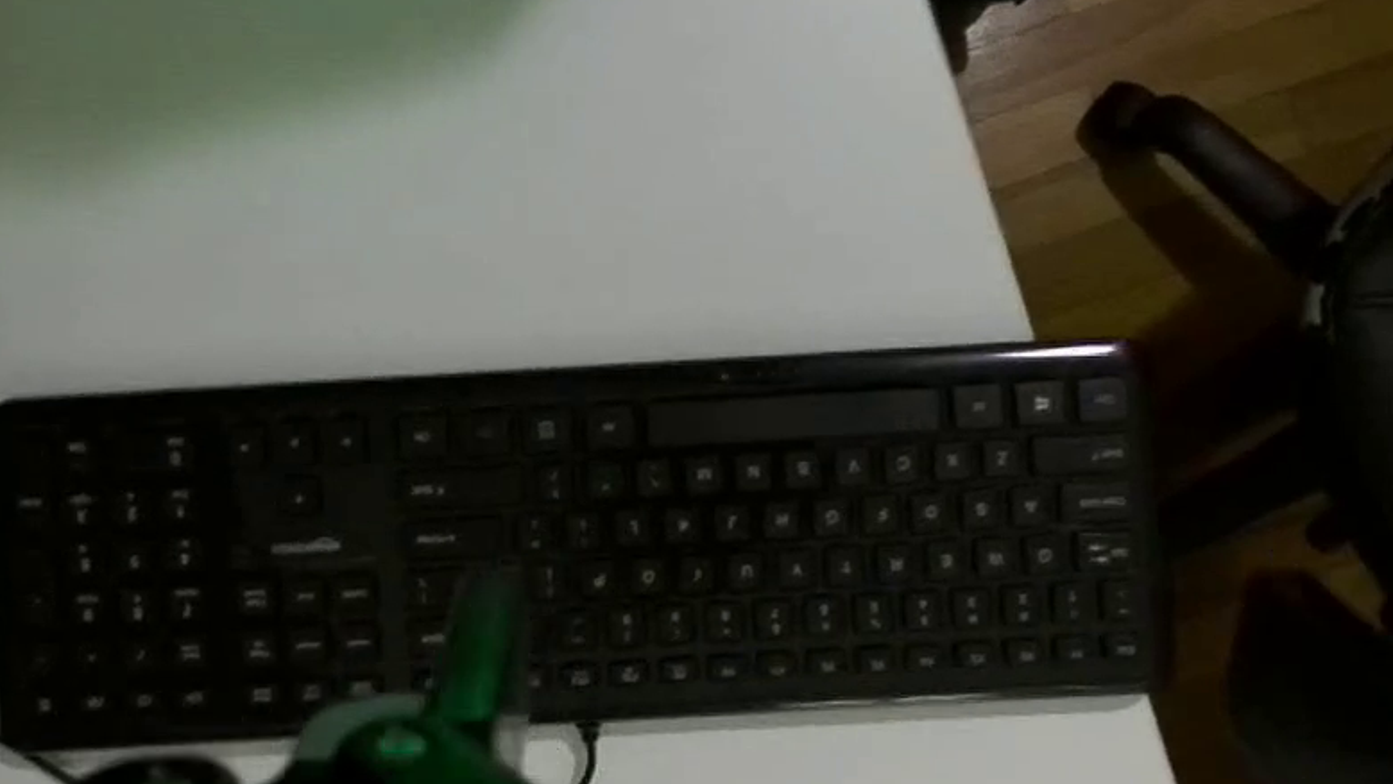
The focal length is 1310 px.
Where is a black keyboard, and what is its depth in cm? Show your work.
Location: (849, 525)
Endpoints: (563, 371), (582, 717)
Span in pixels = sqrt((582 - 563)^2 + (717 - 371)^2) = 347 px
Real span ≈ 13.4 cm
Depth = focal length * real span / span in pixels = 1310 * 13.4 / 347 = 50.6 cm
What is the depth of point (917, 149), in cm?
50.6
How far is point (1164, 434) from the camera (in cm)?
126.3
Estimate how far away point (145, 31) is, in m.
0.50
